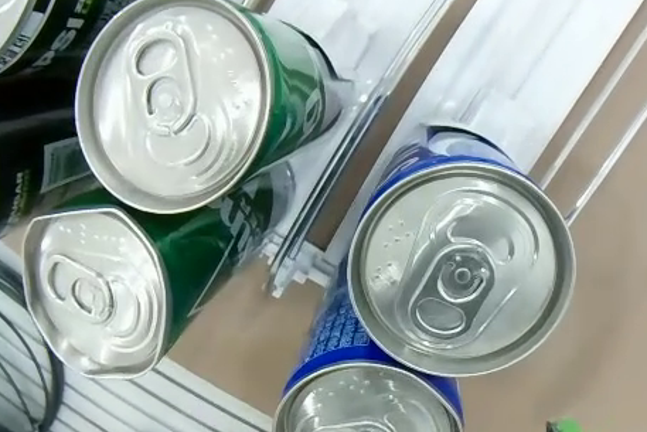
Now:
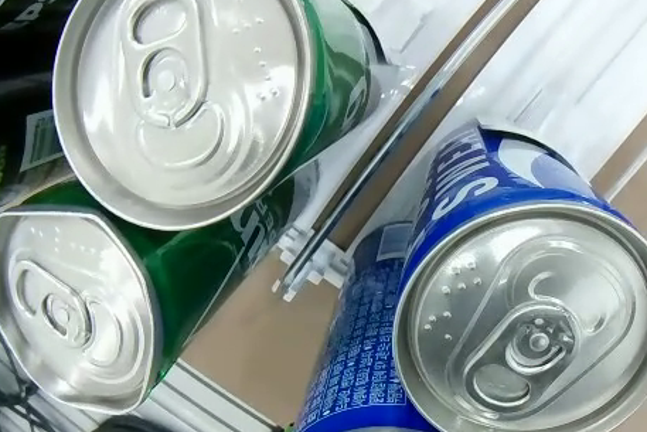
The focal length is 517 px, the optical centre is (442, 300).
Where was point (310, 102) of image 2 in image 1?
[272, 109]
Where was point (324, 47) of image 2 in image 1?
[280, 66]
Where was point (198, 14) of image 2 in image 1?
[185, 50]
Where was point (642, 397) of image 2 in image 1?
[562, 312]
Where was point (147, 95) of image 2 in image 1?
[151, 113]
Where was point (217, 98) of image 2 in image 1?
[204, 110]
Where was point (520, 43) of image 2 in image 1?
[457, 49]
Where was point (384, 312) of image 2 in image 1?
hidden
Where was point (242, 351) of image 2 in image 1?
[241, 355]
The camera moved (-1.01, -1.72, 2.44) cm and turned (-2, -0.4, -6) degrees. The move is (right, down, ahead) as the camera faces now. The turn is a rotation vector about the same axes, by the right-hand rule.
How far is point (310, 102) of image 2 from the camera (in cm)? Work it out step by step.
Same point in image 1: (272, 109)
Lens distortion: too large to triangulate
Depth ≈ 7.5 cm
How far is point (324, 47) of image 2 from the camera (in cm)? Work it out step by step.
Same point in image 1: (280, 66)
Lens distortion: too large to triangulate
Depth ≈ 7.7 cm
